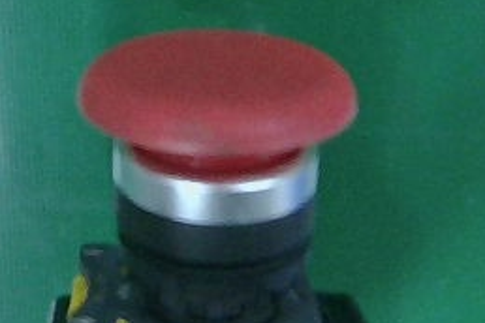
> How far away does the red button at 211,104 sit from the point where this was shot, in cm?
About 12.8 cm from the camera.
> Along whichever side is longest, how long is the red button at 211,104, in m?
It's 0.042 m long.
